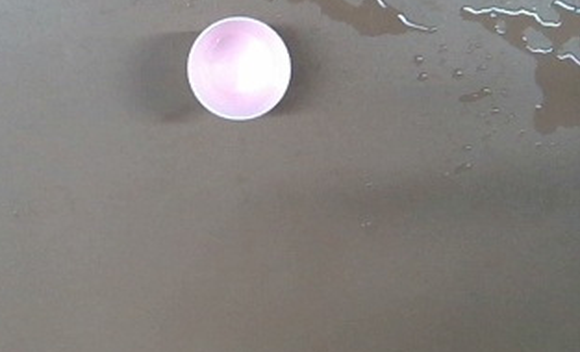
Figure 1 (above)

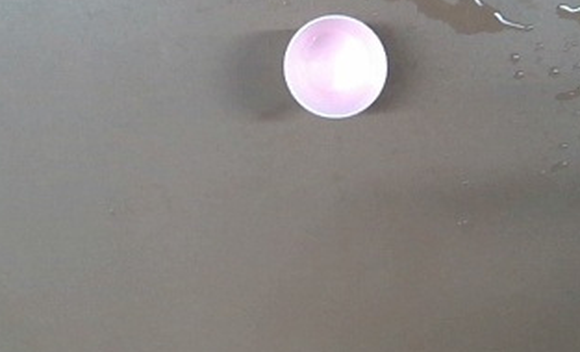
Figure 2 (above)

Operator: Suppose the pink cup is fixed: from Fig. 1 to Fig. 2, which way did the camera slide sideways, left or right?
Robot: Left
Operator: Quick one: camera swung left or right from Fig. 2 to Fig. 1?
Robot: Right
